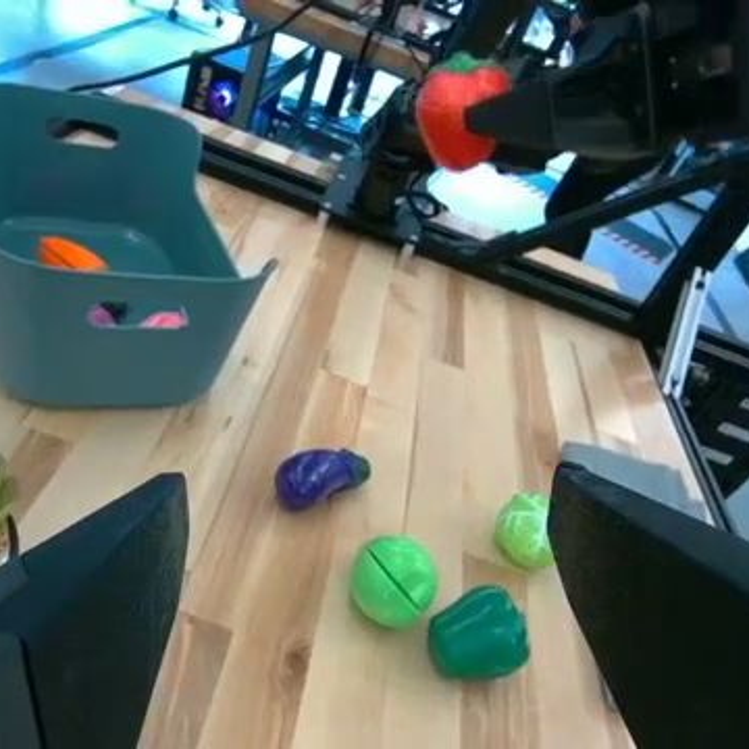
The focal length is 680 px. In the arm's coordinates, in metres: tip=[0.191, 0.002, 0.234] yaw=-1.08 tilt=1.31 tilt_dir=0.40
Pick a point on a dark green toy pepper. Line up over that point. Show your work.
Dark green toy pepper: pixel (477, 627)
Where the gripper would land: below the image
Offset right in the image ≈ 0.161 m
Offset up in the image ≈ 0.145 m
Image right, in the arm's axes = (cos(yaw), sin(yaw)) = (cos(-1.08), sin(-1.08)) = (0.471, -0.882)
Image up, in the arm's axes = (-sin(yaw), cos(yaw)) = (0.882, 0.471)
Move = offset right × image right + offset up × image up = 0.161 × (0.471, -0.882) + 0.145 × (0.882, 0.471) = (0.204, -0.074) m
Target = tip + move = (0.191, 0.002) + (0.204, -0.074) = (0.395, -0.072) m
Length of the move = √(0.204² + (-0.074)²) = 0.217 m
Already lined up (within 0.02 m)? 0.217 ≥ 0.02, so no
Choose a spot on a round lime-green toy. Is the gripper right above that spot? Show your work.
Round lime-green toy: pixel (394, 573)
Where the gripper would land: below the image
Offset right in the image ≈ 0.112 m
Offset up in the image ≈ 0.165 m
Image right, in the arm's axes = (cos(yaw), sin(yaw)) = (cos(-1.08), sin(-1.08)) = (0.471, -0.882)
Image up, in the arm's axes = (-sin(yaw), cos(yaw)) = (0.882, 0.471)
Move = offset right × image right + offset up × image up = 0.112 × (0.471, -0.882) + 0.165 × (0.882, 0.471) = (0.198, -0.021) m
Target = tip + move = (0.191, 0.002) + (0.198, -0.021) = (0.389, -0.019) m
Length of the move = √(0.198² + (-0.021)²) = 0.199 m
Lined up (within 0.02 m)? 0.199 ≥ 0.02, so no
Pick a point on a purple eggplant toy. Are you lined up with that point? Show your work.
Purple eggplant toy: pixel (321, 471)
Where the gripper would land: below the image
Offset right in the image ≈ 0.074 m
Offset up in the image ≈ 0.244 m
Image right, in the arm's axes = (cos(yaw), sin(yaw)) = (cos(-1.08), sin(-1.08)) = (0.471, -0.882)
Image up, in the arm's axes = (-sin(yaw), cos(yaw)) = (0.882, 0.471)
Move = offset right × image right + offset up × image up = 0.074 × (0.471, -0.882) + 0.244 × (0.882, 0.471) = (0.250, 0.050) m
Target = tip + move = (0.191, 0.002) + (0.250, 0.050) = (0.441, 0.052) m
Length of the move = √(0.250² + 0.050²) = 0.255 m
Lined up (within 0.02 m)? 0.255 ≥ 0.02, so no
